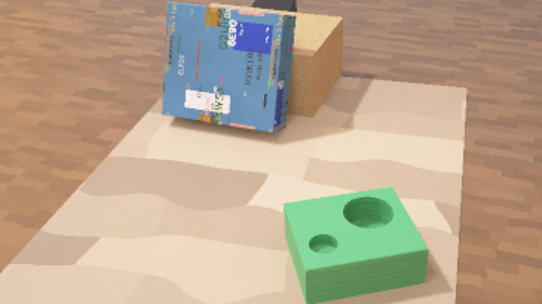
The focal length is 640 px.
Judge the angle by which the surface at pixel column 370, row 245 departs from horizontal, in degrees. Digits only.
0
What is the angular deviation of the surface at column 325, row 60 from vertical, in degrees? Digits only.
0
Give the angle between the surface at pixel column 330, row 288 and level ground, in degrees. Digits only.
90
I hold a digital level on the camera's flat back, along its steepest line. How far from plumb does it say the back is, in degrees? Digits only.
33
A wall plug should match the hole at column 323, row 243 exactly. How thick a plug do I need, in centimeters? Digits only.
2
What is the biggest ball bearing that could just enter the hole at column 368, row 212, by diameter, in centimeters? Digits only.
3
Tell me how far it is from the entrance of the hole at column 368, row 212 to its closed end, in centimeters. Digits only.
2
